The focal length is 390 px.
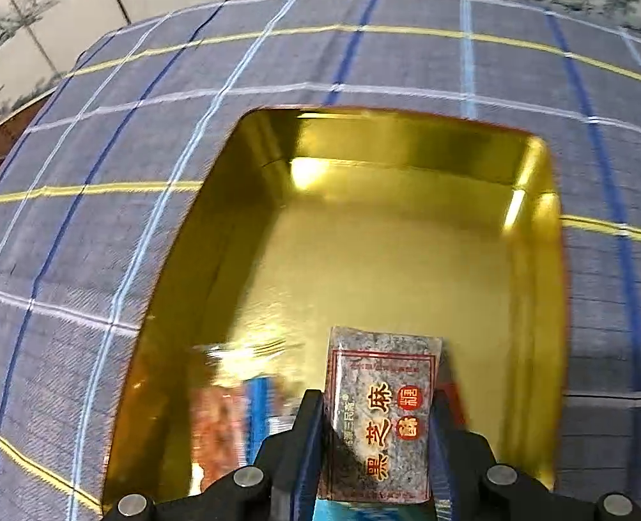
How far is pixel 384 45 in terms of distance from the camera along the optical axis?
1.069ft

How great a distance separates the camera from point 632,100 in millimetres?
255

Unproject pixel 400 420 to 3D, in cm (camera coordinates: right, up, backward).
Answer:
(2.1, -4.4, -10.0)

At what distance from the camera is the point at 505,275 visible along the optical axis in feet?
0.641

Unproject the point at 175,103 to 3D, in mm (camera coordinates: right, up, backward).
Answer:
(-139, 148, -333)

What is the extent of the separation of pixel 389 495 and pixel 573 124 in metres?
0.288

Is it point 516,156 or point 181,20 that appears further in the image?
point 181,20

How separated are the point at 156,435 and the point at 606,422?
0.738ft

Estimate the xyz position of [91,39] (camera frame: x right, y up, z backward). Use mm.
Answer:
(-757, 716, -961)

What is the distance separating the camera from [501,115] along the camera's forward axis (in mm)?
258

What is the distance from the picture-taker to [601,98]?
0.847 ft

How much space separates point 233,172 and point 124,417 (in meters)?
0.143

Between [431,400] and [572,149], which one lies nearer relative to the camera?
[431,400]

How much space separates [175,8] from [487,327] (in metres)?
1.126

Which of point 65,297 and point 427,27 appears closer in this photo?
point 65,297

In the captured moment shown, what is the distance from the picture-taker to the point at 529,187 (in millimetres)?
202

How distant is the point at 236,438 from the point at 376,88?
265 millimetres

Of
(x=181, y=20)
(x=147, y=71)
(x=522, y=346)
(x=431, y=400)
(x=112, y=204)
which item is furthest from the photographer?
(x=181, y=20)

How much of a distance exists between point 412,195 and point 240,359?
0.136 m

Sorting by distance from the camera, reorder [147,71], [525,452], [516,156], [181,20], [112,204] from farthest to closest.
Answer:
[181,20] > [147,71] > [112,204] > [516,156] > [525,452]

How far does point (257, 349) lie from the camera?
0.655 ft

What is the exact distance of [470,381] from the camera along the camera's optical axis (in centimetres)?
17.3

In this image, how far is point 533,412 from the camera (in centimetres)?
14.6
